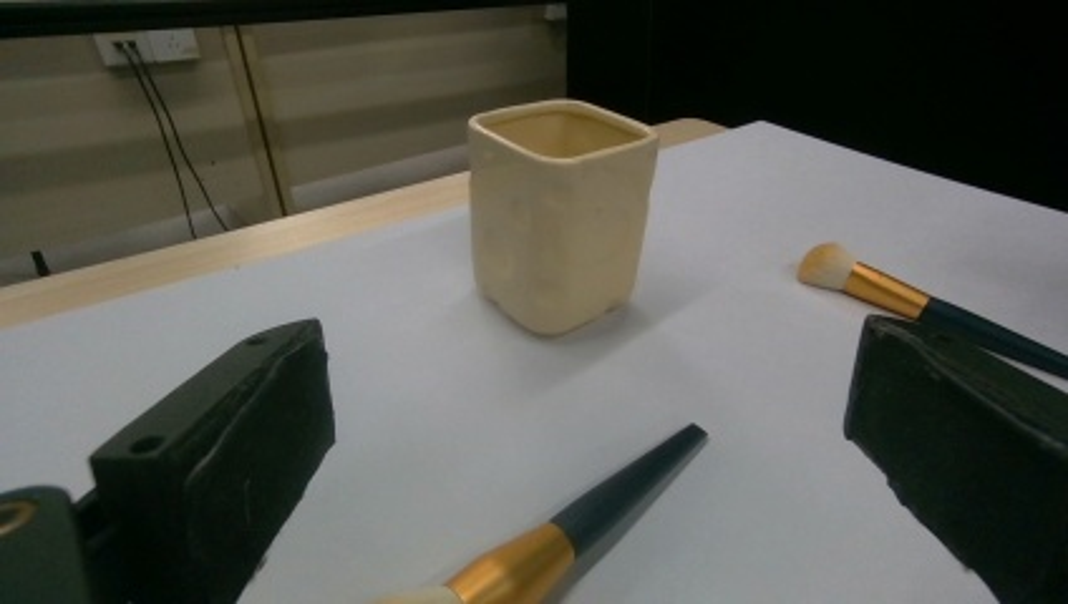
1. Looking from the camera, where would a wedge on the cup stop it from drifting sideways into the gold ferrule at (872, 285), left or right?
Right.
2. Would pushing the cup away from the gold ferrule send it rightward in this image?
No.
